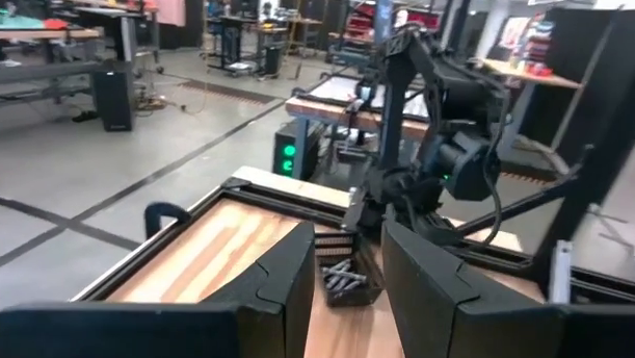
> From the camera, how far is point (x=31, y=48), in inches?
123.3 in
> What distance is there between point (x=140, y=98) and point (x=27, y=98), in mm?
1091 mm
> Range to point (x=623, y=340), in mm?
36 mm
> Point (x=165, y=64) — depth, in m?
5.939 m
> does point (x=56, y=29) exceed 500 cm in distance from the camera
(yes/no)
no
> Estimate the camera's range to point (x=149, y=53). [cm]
501.5 cm
